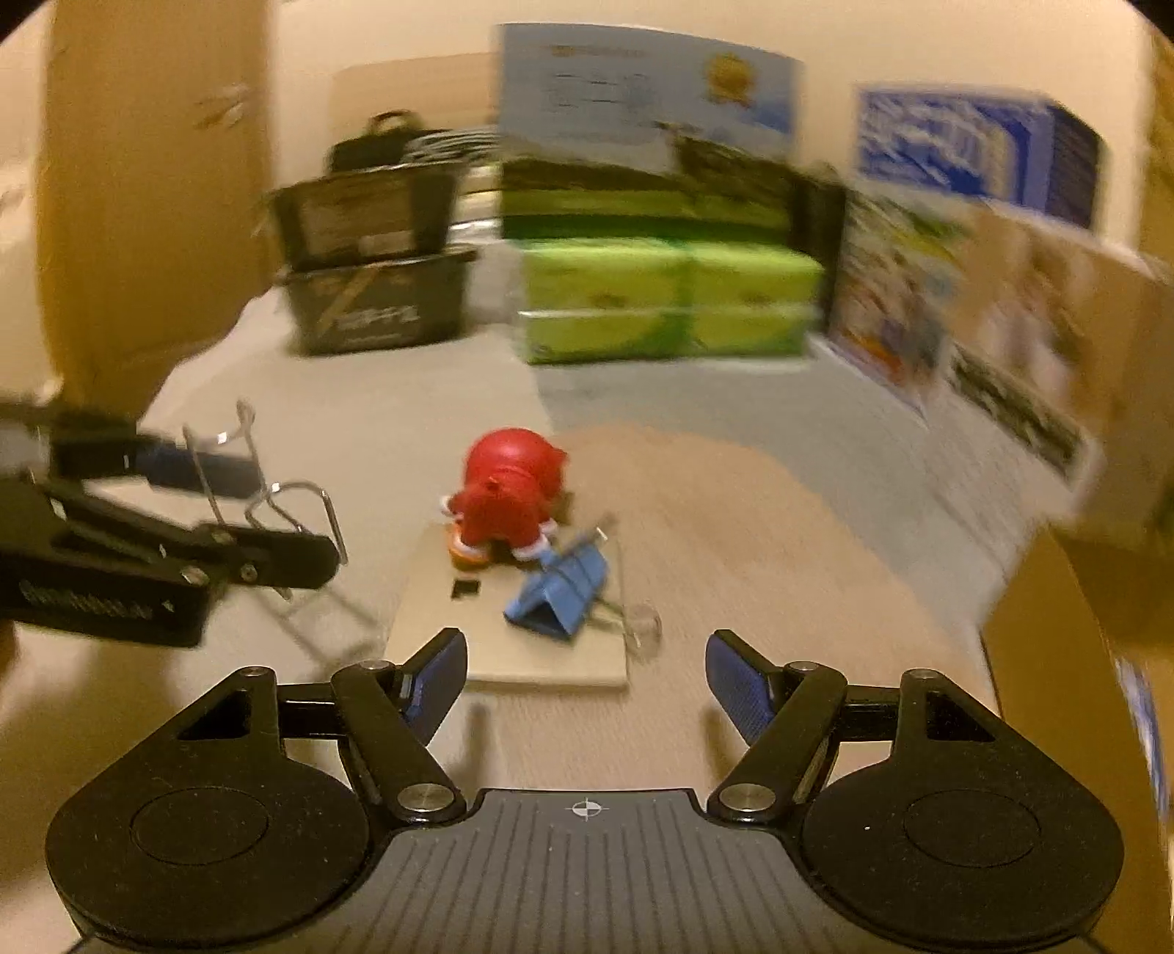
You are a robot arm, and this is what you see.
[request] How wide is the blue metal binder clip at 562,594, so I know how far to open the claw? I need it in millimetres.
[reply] 26 mm wide.
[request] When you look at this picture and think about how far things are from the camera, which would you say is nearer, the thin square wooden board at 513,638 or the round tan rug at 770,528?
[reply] The thin square wooden board is closer.
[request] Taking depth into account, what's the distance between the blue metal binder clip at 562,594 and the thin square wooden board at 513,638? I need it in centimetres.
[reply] roughly 2.4 cm
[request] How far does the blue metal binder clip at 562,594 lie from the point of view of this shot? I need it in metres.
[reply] The blue metal binder clip at 562,594 sits about 0.194 m away.
